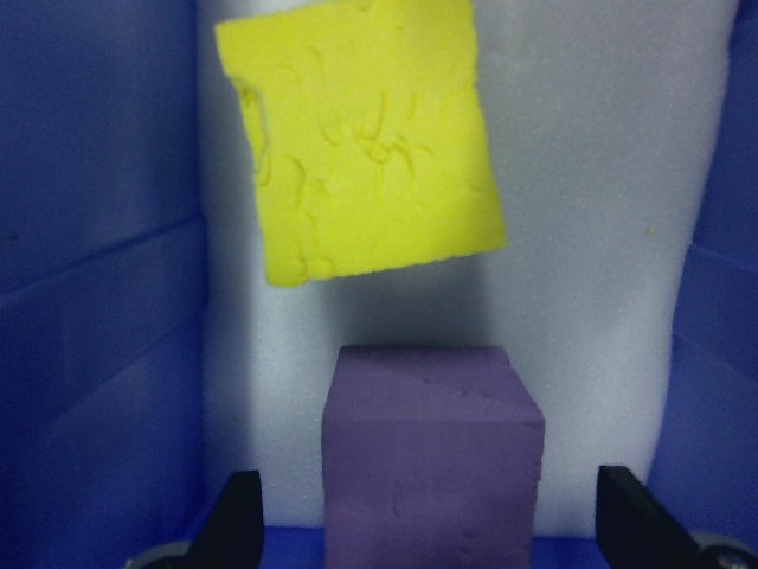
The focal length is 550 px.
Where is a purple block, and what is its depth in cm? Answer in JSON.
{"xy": [432, 438], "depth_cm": 14.6}
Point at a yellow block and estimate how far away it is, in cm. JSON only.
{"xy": [359, 97], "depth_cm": 12.3}
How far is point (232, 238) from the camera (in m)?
0.19
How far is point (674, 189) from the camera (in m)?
0.18
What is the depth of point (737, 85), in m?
0.17
